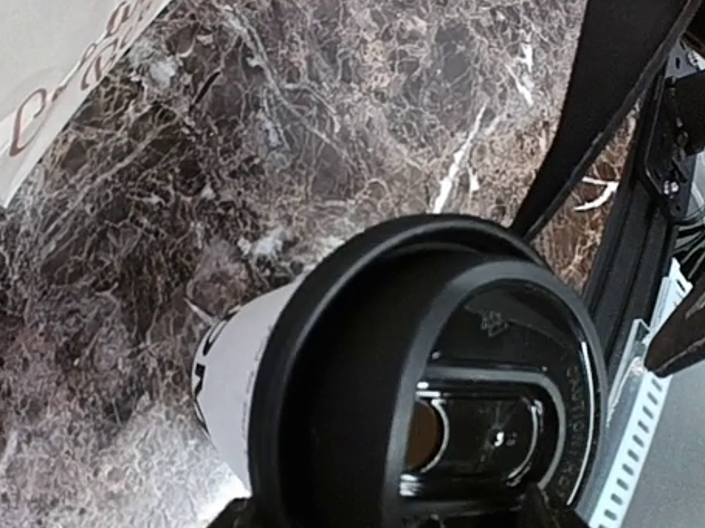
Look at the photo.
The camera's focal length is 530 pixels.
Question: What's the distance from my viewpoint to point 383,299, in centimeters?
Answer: 8.9 cm

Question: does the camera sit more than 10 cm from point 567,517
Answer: no

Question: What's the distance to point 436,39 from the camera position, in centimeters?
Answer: 26.1 cm

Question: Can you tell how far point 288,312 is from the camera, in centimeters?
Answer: 8.8 cm

